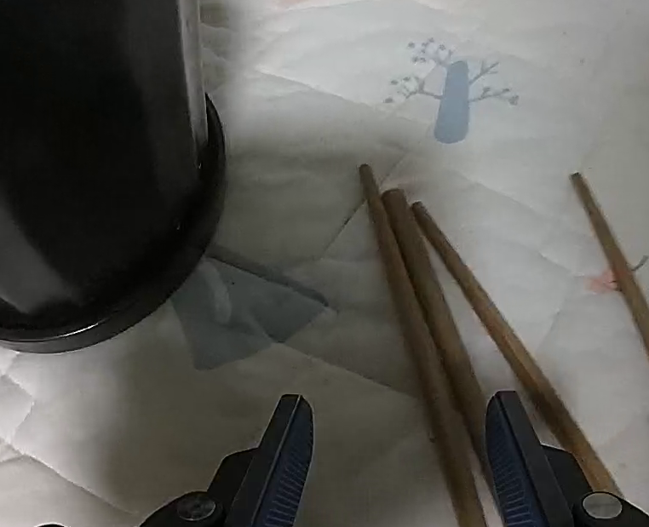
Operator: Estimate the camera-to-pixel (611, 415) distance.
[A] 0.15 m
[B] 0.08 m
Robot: A
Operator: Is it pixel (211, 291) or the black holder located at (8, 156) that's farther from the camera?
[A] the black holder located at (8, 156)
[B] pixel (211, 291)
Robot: B
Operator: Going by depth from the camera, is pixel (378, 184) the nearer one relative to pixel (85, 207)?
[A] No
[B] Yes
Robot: A
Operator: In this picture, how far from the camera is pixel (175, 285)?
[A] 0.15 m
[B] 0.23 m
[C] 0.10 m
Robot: A
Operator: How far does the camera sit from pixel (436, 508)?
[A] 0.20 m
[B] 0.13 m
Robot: B
